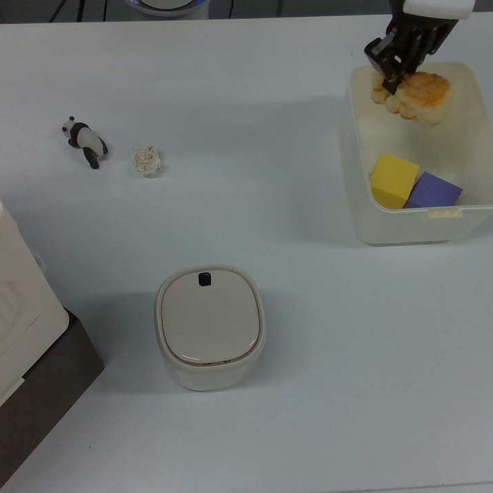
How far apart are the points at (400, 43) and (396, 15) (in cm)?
3.5
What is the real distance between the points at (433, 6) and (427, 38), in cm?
13.7
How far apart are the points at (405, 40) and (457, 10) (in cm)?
11.5
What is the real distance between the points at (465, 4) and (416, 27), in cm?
11.6
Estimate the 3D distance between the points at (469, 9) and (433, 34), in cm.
13.2
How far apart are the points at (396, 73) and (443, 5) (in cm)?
17.5
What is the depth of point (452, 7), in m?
0.580
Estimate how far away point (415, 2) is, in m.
0.584
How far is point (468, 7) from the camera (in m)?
0.578
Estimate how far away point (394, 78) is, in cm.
76.1
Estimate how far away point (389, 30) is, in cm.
69.3
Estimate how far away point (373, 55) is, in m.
0.706
